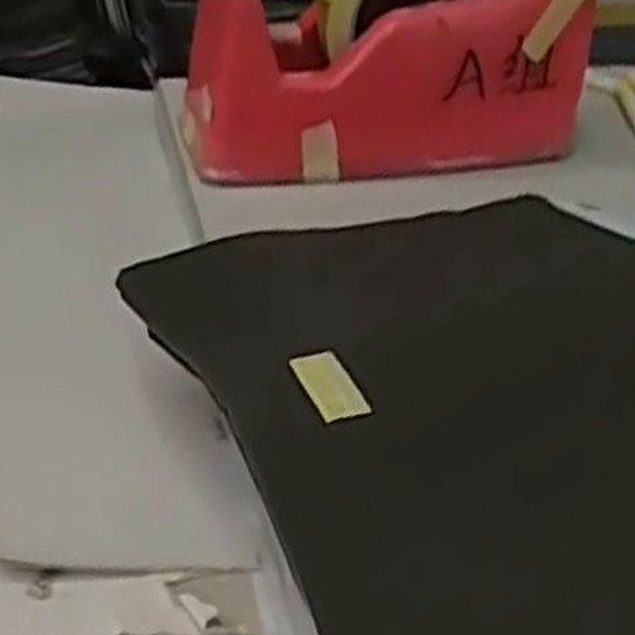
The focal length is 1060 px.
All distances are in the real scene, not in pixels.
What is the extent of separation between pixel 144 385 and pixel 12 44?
29.1cm

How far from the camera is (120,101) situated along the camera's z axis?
629 mm

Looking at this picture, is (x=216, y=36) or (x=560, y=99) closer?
(x=216, y=36)

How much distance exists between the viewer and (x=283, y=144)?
521 millimetres

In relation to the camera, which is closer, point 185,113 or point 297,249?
point 297,249

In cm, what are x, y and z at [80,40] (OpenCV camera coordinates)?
(-13.9, -16.3, 62.1)

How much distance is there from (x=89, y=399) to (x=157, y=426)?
2.9 cm

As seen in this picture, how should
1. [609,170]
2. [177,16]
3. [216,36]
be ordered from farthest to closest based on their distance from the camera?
[177,16] > [609,170] > [216,36]

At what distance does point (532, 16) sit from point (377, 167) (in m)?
0.10

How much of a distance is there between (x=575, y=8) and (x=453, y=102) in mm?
72

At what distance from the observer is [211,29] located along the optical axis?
50.8 cm

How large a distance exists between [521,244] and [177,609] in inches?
7.95

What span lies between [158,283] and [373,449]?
0.384 feet

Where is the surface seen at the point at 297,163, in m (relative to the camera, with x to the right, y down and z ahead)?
(-0.010, -0.076, 0.530)

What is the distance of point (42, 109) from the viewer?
615 millimetres

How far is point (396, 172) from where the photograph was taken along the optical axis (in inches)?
21.66

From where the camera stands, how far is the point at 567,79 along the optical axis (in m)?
0.56

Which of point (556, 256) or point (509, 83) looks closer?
point (556, 256)

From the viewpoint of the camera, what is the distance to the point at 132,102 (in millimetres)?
626

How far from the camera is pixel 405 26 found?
1.661 ft

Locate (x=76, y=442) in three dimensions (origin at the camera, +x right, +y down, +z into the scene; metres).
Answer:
(-0.095, 0.049, 0.411)

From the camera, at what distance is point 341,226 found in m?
0.46

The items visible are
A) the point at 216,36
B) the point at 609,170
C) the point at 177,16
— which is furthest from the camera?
the point at 177,16
